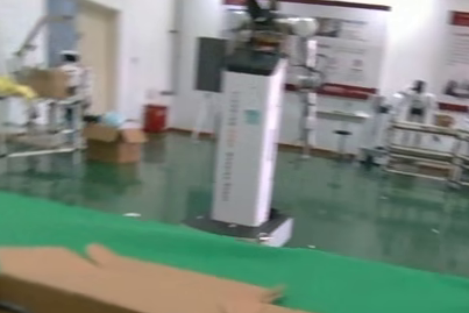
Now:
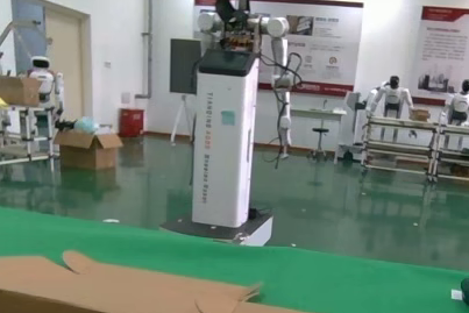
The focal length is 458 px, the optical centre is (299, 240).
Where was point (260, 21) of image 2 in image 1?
[287, 21]
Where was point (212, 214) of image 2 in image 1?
[232, 212]
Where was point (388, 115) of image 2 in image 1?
[411, 120]
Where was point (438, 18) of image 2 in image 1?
[466, 23]
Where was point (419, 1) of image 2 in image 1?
[448, 6]
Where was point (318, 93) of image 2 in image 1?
[342, 95]
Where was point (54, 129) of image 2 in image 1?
[81, 122]
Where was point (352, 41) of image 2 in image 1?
[377, 44]
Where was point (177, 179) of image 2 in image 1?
[198, 176]
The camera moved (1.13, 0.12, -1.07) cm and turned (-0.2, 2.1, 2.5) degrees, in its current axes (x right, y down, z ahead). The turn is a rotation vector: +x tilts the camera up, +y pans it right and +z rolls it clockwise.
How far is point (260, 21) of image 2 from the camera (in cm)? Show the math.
In image 1: (287, 21)
Lens distortion: small
Corrected for the turn = (287, 21) rotated by (0.2, -2.1, -2.5) degrees = (261, 20)
Parallax in x = 261 - 260 = 1 px, too small to triangulate
Depth by eye ≈ 256.5 cm
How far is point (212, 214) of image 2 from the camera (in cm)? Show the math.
In image 1: (232, 212)
Lens distortion: small
Corrected for the turn = (232, 212) rotated by (0.2, -2.1, -2.5) degrees = (214, 214)
Parallax in x = 214 - 212 = 2 px, too small to triangulate
Depth by eye ≈ 261.3 cm
